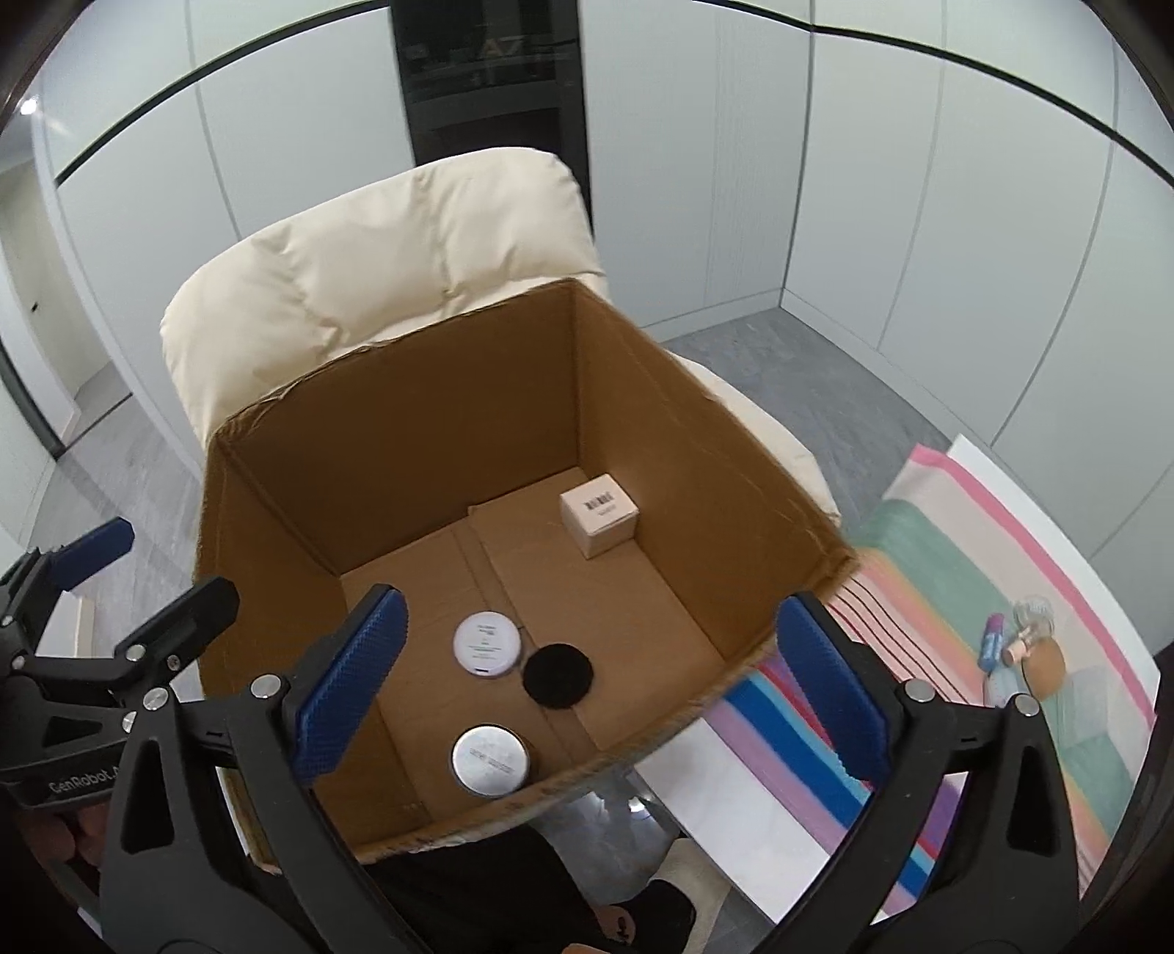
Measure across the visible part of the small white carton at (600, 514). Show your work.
True span ≈ 6.2 cm
Opposite edges: (584, 483), (616, 545)
Span in pixels = √((616 − 584)² + (545 − 483)²) = 70 px
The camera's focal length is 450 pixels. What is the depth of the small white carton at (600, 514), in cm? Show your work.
Distance = focal length × true span / span in pixels = 450 × 6.2 / 70 = 39.9 cm
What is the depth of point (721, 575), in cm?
29.9
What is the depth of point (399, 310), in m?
0.454
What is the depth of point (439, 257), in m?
0.451
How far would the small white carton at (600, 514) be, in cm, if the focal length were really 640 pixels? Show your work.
Distance = focal length × true span / span in pixels = 640 × 6.2 / 70 = 56.7 cm
